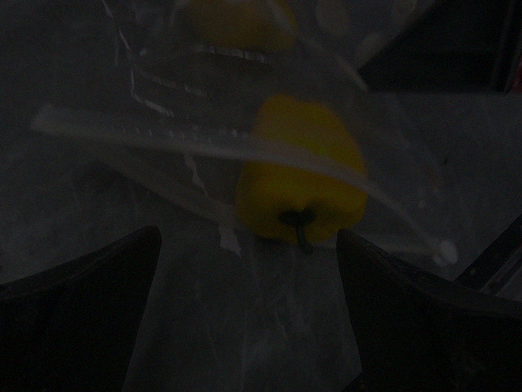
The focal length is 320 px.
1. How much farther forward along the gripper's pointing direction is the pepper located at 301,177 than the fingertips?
~0.9 in
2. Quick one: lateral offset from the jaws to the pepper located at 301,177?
Right by 0.7 in
